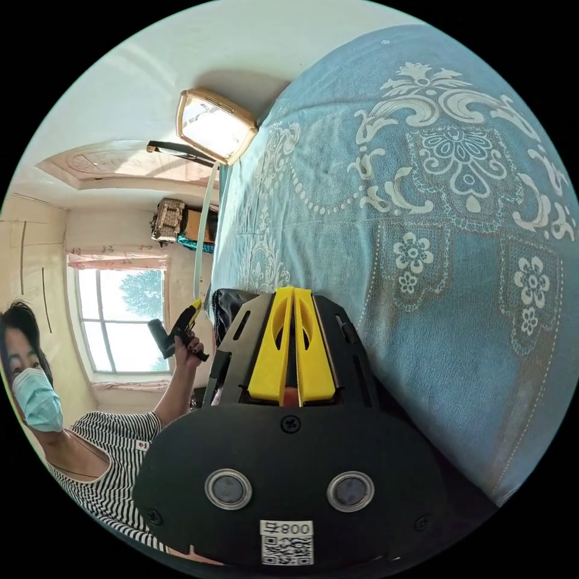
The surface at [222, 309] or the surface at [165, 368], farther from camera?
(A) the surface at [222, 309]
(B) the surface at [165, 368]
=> (B) the surface at [165, 368]
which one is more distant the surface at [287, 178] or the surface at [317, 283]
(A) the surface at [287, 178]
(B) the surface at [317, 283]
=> (A) the surface at [287, 178]
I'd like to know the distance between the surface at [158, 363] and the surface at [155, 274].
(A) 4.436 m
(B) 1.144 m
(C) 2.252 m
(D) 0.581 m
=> (C) 2.252 m
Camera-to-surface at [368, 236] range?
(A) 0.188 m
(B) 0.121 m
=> (A) 0.188 m
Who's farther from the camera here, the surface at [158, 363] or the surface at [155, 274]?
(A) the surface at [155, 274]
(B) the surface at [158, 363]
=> (B) the surface at [158, 363]
